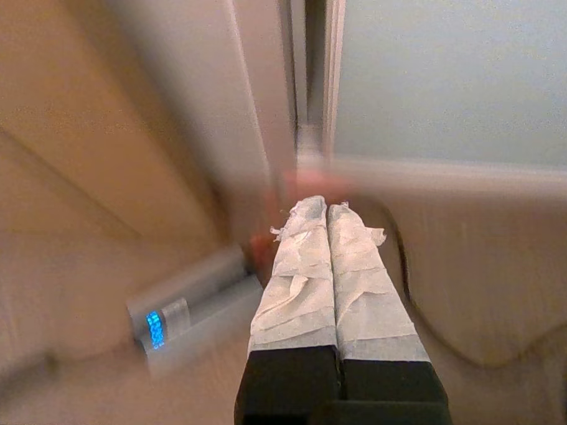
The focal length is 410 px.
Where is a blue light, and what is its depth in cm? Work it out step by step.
Location: (154, 321)
Endpoints: (152, 311), (160, 347)
Apparent span = √((160 - 152)² + (347 - 311)²) = 37 px
True span ≈ 5.7 cm
Depth = focal length · true span / apparent span = 410 · 5.7 / 37 = 63.2 cm
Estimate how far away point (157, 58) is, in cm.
46.6
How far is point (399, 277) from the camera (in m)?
0.710
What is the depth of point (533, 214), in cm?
73.7
